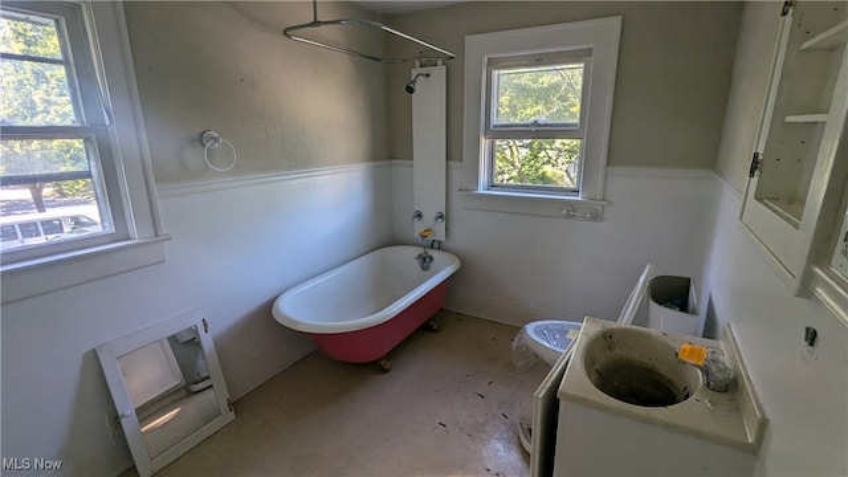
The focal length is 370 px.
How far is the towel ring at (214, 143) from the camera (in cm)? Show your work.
Opposite edges: (216, 132), (216, 171)
Real size ≈ 19.3 cm
Size in the image = 171 - 132 = 39 px
Depth = focal length * real size / size in the image = 370 * 19.3 / 39 = 183.1 cm
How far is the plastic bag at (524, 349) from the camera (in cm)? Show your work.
Opposite edges: (515, 335), (530, 368)
Real size ≈ 21.5 cm
Size in the image = sqrt((530 - 515)^2 + (368 - 335)^2) = 36 px
Depth = focal length * real size / size in the image = 370 * 21.5 / 36 = 221.0 cm
